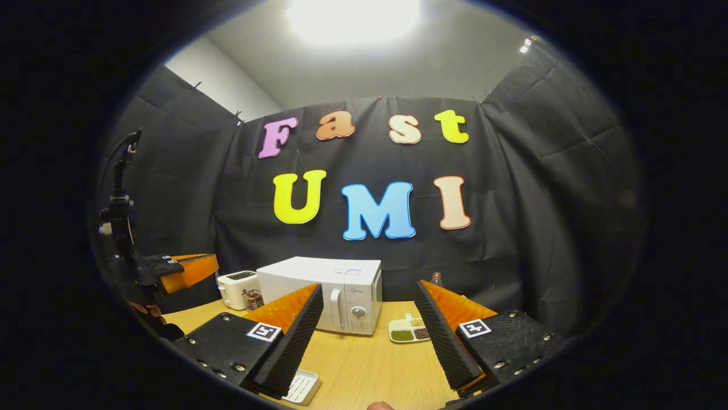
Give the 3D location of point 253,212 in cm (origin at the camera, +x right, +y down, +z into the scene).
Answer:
(-65.3, 2.0, 92.1)

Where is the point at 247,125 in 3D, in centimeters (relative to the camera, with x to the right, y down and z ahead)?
(-89.3, -71.7, 103.5)

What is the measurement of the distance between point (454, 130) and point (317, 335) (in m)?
1.293

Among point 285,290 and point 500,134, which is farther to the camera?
point 500,134

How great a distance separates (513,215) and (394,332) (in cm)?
83.9

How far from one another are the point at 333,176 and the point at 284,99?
2.349m

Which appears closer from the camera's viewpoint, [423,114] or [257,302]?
[257,302]

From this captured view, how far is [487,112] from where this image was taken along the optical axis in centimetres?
85.0

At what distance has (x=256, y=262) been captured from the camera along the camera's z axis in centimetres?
87.2

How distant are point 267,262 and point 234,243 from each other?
285 millimetres

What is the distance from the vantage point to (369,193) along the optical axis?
887 millimetres

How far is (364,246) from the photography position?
0.841m

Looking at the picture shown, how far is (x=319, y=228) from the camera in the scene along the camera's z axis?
2.880 feet

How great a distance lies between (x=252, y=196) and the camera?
0.939 metres

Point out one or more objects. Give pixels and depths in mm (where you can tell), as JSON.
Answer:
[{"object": "small metal rack", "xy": [251, 299], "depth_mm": 528}, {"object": "white slotted tray", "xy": [301, 388]}]

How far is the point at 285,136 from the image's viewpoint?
3.256ft

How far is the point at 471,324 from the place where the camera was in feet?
0.211

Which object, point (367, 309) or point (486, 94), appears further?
point (486, 94)
